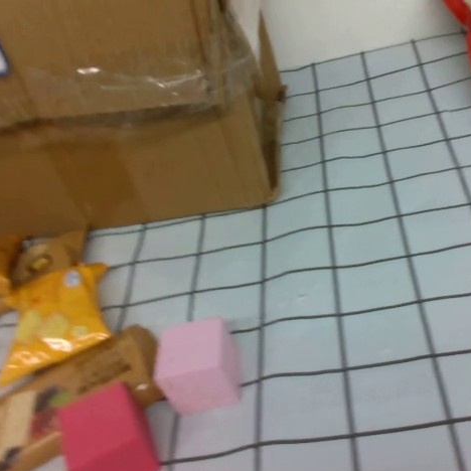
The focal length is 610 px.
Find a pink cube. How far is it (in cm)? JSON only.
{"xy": [197, 371], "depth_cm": 32.0}
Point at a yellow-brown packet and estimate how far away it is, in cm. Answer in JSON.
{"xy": [14, 448], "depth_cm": 33.4}
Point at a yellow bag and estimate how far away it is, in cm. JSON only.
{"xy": [60, 322], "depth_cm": 38.3}
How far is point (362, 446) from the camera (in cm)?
31.1
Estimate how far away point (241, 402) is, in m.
0.344
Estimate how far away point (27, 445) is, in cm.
33.3
